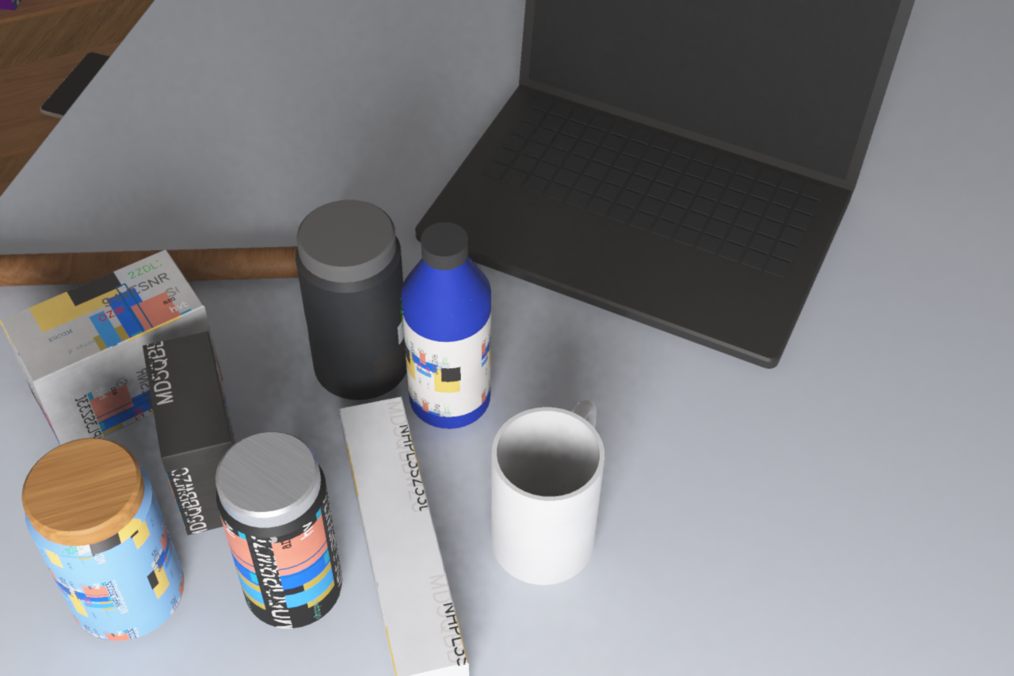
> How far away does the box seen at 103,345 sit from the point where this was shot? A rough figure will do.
87 centimeters
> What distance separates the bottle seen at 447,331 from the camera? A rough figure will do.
85 centimeters
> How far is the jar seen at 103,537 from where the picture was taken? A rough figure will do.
74 centimeters
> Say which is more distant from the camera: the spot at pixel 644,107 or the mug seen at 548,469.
the spot at pixel 644,107
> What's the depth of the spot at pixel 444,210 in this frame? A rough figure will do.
106 centimeters
